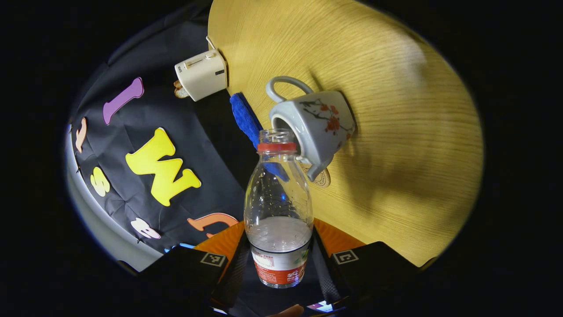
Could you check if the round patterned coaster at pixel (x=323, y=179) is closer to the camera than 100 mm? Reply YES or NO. NO
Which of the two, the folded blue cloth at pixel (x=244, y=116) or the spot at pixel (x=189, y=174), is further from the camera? the spot at pixel (x=189, y=174)
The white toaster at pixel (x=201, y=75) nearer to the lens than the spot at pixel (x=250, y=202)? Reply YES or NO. NO
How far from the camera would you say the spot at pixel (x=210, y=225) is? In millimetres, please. 638 mm
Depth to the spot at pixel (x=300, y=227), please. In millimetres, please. 91 mm
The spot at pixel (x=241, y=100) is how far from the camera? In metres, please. 0.362 m
